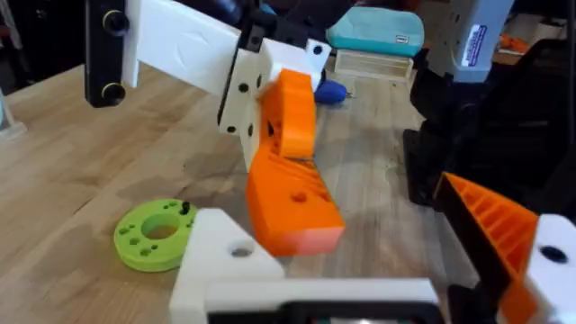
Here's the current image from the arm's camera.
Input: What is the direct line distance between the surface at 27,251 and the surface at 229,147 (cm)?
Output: 27.3 centimetres
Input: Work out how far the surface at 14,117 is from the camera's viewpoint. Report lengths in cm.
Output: 52.6 centimetres
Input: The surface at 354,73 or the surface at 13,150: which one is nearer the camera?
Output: the surface at 13,150
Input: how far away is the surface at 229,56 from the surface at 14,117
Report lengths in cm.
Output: 47.0 centimetres
